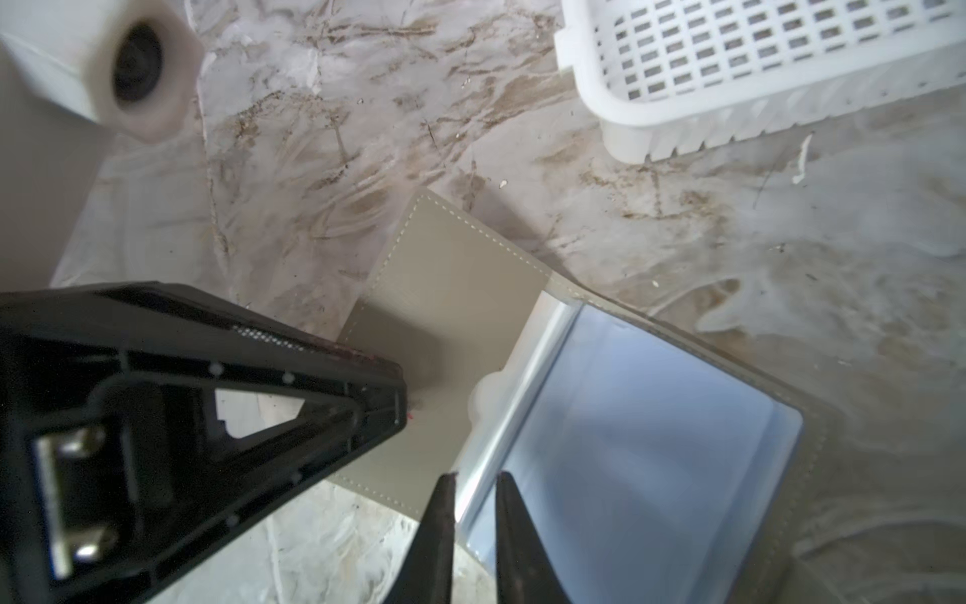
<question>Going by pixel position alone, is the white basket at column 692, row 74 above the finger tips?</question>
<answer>Yes.</answer>
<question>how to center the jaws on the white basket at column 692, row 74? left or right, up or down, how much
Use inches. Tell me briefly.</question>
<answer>You'd go 3.4 inches right and 4.1 inches up.</answer>
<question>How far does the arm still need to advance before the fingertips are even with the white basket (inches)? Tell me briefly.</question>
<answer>3.8 inches along the approach axis.</answer>
